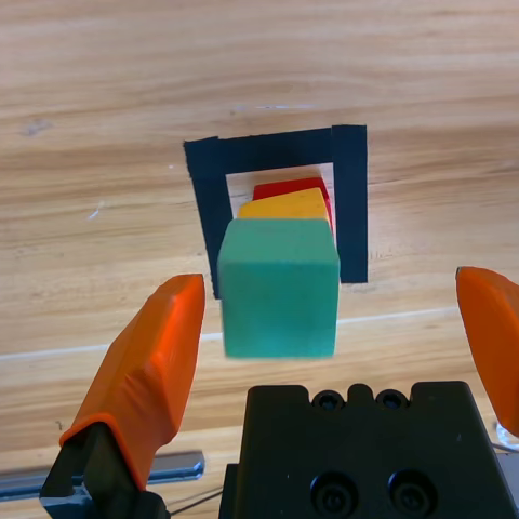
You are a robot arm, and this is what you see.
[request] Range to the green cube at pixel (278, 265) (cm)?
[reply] 14.1 cm
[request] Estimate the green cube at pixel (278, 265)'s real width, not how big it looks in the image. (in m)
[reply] 0.040 m
